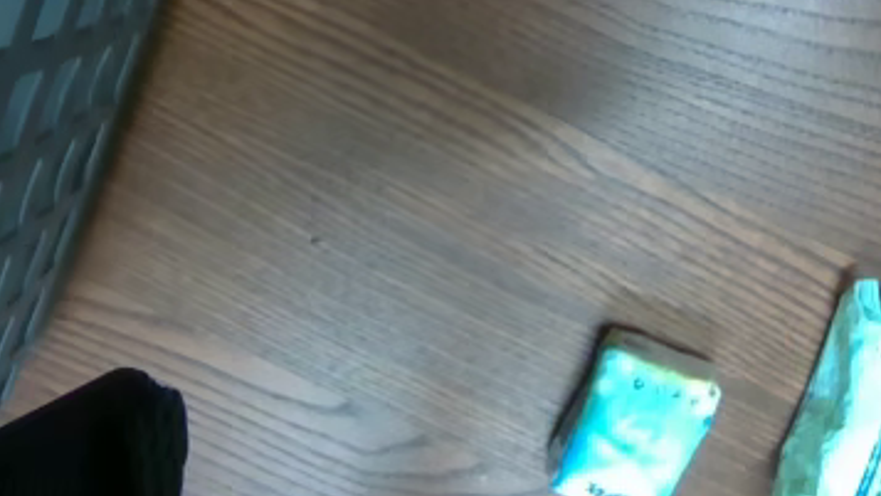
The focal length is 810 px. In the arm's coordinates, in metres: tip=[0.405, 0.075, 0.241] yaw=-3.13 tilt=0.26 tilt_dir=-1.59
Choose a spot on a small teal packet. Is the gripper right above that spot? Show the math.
Small teal packet: at (637, 418)
Going straight down, the gripper lands at: (545, 100)
Gap right in the image ≈ 0.040 m
Gap up in the image ≈ -0.131 m
Image right, in the arm's axes = (cos(yaw), sin(yaw)) = (cos(-3.13), sin(-3.13)) = (-1.000, -0.012)
Image up, in the arm's axes = (-sin(yaw), cos(yaw)) = (0.012, -1.000)
Move = gap right · image right + gap up · image up = 0.040 · (-1.000, -0.012) + (-0.131) · (0.012, -1.000) = (-0.042, 0.131) m
New position = tip + move = (0.405, 0.075) + (-0.042, 0.131) = (0.363, 0.206) m
Distance to move = √((-0.042)² + 0.131²) = 0.138 m
Lined up (within 0.02 m)? 0.138 ≥ 0.02, so no
